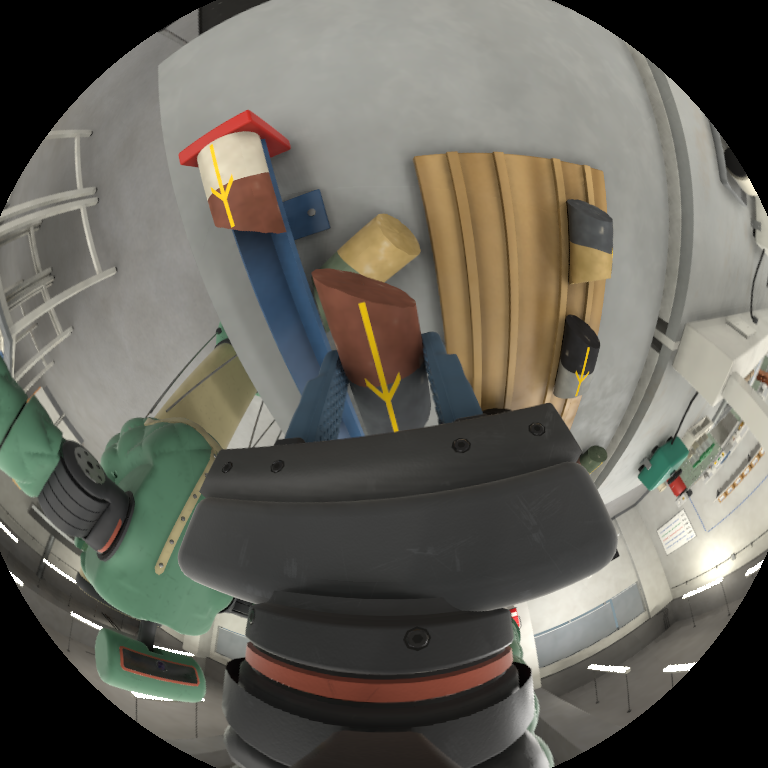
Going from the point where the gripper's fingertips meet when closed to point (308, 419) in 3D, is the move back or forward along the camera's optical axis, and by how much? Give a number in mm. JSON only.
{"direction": "back", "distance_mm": 52}

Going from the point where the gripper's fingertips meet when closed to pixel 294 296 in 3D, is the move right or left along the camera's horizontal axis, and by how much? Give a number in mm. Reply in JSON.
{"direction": "left", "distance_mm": 77}

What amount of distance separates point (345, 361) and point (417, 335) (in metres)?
0.039

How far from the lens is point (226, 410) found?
2.589 ft

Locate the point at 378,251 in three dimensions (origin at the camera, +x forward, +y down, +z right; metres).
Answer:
(0.169, -0.098, -0.004)

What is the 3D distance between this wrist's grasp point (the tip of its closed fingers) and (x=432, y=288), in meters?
0.120

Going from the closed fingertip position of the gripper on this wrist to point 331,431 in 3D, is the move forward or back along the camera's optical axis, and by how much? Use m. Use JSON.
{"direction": "back", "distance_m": 0.042}

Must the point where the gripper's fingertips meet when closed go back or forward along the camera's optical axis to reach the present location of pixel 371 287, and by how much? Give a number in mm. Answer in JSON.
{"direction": "back", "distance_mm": 30}

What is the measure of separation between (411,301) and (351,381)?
0.176 feet

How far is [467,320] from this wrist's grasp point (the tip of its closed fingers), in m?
0.132

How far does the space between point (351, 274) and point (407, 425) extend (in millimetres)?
93

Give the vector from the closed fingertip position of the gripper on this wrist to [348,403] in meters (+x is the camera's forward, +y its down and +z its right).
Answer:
(0.096, 0.037, -0.035)

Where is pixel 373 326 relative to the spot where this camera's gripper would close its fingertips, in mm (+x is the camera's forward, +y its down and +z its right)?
(-42, -8, -5)

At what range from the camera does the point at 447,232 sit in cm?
19.1

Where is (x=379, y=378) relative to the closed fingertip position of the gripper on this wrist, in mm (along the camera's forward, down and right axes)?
(-26, 15, -2)

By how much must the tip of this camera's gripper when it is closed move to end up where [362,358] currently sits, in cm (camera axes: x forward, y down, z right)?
(-3.1, 0.5, -1.0)

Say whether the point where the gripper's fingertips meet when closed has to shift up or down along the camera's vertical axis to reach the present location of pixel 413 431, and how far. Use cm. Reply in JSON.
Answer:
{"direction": "down", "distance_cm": 3.0}

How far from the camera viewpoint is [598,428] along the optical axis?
1.228 ft

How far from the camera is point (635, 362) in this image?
0.283 metres

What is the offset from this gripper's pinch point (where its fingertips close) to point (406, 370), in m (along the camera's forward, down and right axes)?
(-0.024, 0.011, 0.011)
